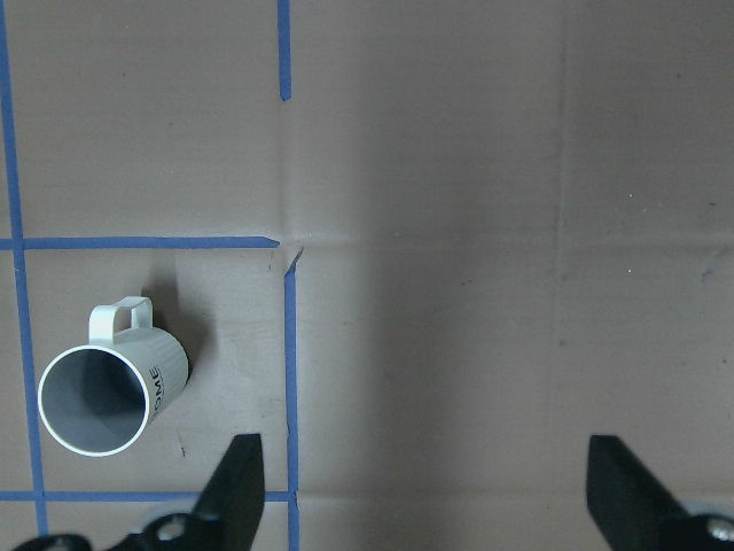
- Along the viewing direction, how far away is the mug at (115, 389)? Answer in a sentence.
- The distance from the camera to the mug at (115, 389) is 478 mm.
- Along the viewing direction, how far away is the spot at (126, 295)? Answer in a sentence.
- The distance from the camera to the spot at (126, 295) is 476 mm.
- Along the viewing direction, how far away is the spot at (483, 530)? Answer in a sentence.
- The distance from the camera to the spot at (483, 530) is 507 mm.
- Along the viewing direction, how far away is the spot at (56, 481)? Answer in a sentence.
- The distance from the camera to the spot at (56, 481) is 499 mm.
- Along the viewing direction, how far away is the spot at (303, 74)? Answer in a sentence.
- The distance from the camera to the spot at (303, 74) is 449 mm.
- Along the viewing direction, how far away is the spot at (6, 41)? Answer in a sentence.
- The distance from the camera to the spot at (6, 41) is 442 mm.
